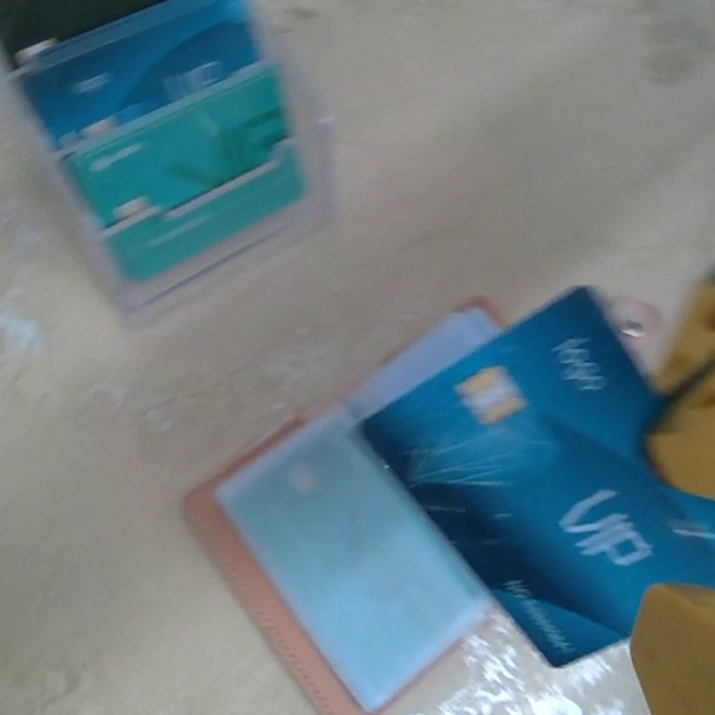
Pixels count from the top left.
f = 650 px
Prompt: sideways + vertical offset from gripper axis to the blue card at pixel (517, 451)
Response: Right: 1.7 inches / up: 0.0 inches.

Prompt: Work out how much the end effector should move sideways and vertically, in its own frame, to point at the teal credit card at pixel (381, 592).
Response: Right: 1.1 inches / down: 4.0 inches.

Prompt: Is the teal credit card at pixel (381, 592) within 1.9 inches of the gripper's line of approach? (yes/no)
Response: No.

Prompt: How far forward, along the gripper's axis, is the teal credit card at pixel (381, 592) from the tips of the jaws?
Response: ~4.3 inches.

